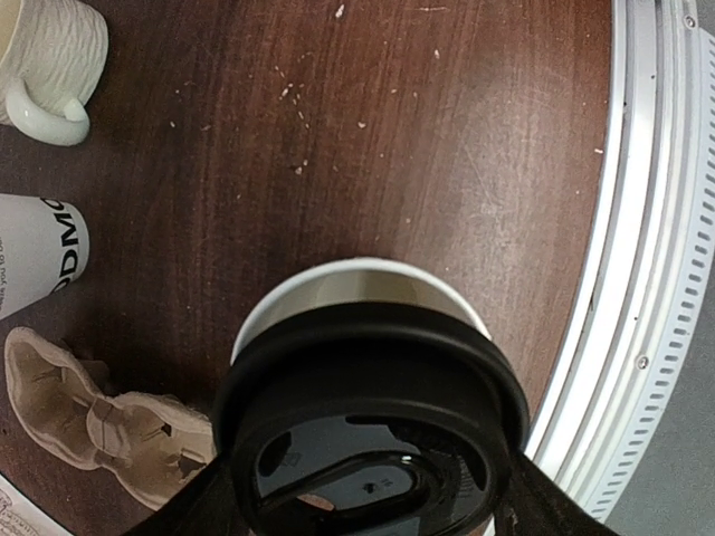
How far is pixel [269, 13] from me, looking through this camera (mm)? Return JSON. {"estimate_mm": 188}
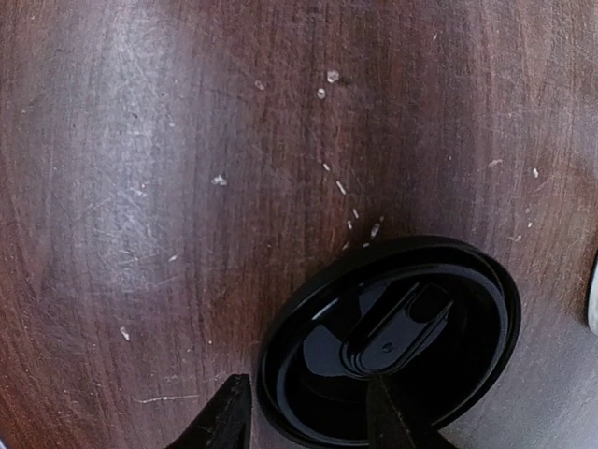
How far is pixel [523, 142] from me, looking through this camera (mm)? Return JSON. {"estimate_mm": 100}
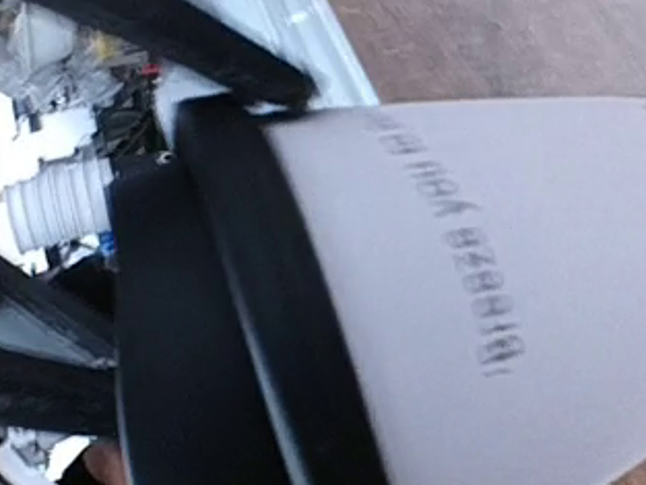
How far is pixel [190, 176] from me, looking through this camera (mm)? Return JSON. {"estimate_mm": 82}
